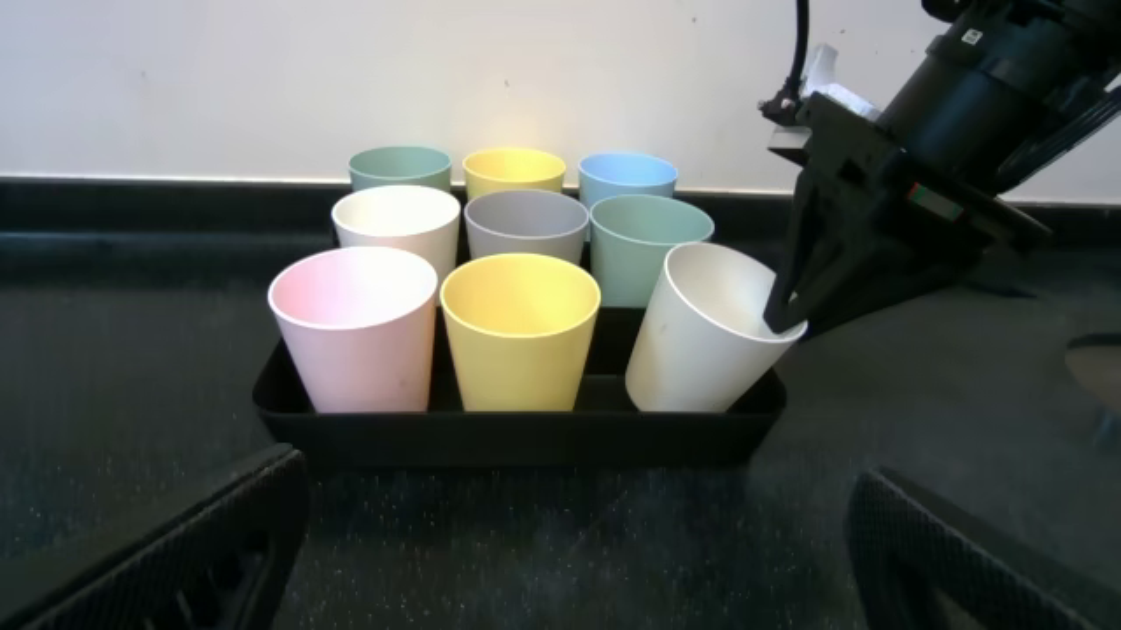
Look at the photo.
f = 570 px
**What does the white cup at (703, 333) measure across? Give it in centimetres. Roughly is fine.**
Looks like 6 centimetres.

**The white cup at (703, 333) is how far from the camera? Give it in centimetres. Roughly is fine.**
Approximately 25 centimetres.

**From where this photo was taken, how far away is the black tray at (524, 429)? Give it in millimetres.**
That's 269 millimetres.

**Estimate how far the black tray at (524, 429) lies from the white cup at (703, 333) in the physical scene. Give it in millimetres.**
Straight line: 94 millimetres.

